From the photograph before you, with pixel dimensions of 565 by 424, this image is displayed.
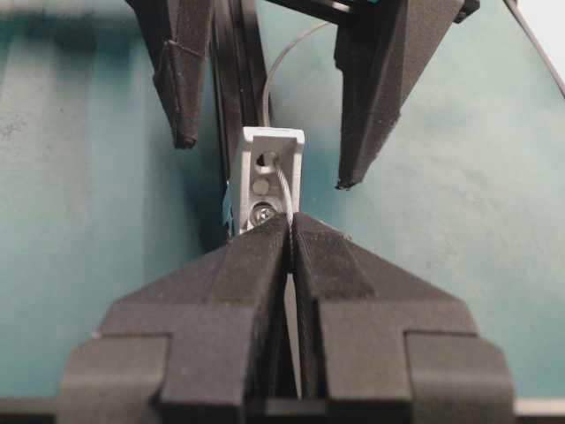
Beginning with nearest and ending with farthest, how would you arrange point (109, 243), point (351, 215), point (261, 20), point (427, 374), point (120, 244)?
point (427, 374) → point (120, 244) → point (109, 243) → point (351, 215) → point (261, 20)

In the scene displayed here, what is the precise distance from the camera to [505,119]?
11.82 inches

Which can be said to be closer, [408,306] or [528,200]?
[408,306]

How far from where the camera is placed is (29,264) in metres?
0.195

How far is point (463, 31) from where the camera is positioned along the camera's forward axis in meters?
0.345

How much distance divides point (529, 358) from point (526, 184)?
206 millimetres

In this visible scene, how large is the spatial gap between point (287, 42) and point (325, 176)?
9.2 cm

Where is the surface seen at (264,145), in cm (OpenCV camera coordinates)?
(-0.3, -1.9, 17.1)

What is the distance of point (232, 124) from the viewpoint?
209 mm

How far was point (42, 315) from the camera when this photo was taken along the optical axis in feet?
0.324

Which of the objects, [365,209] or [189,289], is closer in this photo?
[189,289]

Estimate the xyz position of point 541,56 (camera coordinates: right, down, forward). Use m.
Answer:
(0.167, -0.094, 0.346)

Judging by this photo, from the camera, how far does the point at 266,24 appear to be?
0.307m

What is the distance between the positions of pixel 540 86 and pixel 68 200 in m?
0.269

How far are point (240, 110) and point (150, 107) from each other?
0.189 ft

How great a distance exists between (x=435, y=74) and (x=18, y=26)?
0.217 metres

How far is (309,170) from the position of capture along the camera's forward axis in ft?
0.818

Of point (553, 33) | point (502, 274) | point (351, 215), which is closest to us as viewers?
point (502, 274)

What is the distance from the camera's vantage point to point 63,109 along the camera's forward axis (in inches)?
9.48

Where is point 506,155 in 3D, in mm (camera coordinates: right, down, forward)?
(118, -26, 282)

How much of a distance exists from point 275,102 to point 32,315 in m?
0.194

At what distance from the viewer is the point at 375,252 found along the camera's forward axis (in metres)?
0.230
